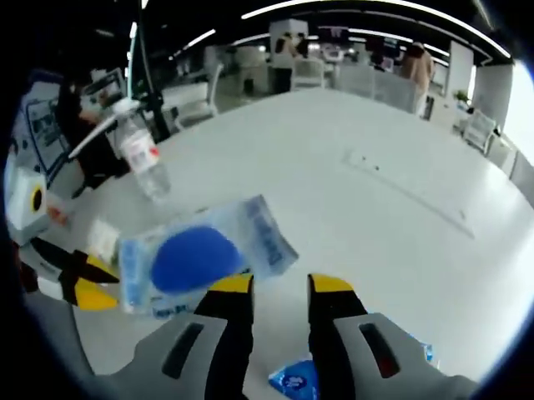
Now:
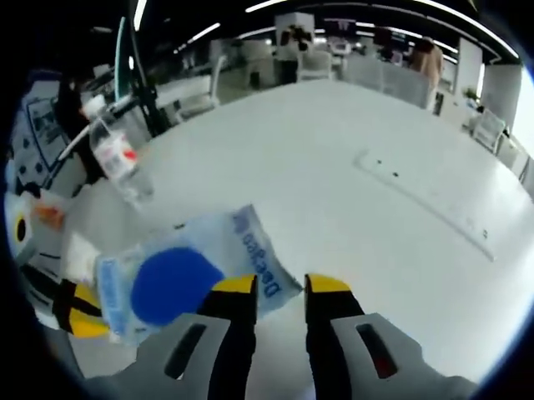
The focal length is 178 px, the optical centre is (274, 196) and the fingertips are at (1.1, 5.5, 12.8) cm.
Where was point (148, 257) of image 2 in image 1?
[170, 237]
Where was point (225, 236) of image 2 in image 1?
[239, 218]
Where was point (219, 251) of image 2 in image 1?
[234, 230]
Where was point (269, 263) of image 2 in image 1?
[274, 238]
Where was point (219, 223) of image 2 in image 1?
[234, 209]
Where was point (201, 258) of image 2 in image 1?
[220, 236]
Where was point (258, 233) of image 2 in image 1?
[267, 217]
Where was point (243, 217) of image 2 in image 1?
[254, 204]
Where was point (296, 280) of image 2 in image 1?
[294, 253]
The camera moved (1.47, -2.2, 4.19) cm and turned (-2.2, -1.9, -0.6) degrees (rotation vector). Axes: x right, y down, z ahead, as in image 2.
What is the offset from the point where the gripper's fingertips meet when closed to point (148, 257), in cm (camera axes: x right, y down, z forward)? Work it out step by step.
Same point in image 1: (170, 237)
Lens distortion: too large to triangulate
Depth by eye ≈ 14.2 cm
Right of the camera ≈ -13.0 cm
Down from the camera ≈ 6.4 cm
From the fingertips = (right, down, depth) - fingertips = (-13.0, 6.4, 14.2) - (1.1, 5.5, 12.8) = (-14.1, 0.9, 1.4) cm
Between the fingers? no
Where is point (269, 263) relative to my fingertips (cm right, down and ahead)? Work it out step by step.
Same point in image 1: (274, 238)
Lens distortion: too large to triangulate
Depth by eye ≈ 13.3 cm
Right of the camera ≈ -0.4 cm
Down from the camera ≈ 5.4 cm
From the fingertips = (right, down, depth) - fingertips = (-0.4, 5.4, 13.3) - (1.1, 5.5, 12.8) = (-1.5, -0.1, 0.5) cm
Between the fingers? maybe
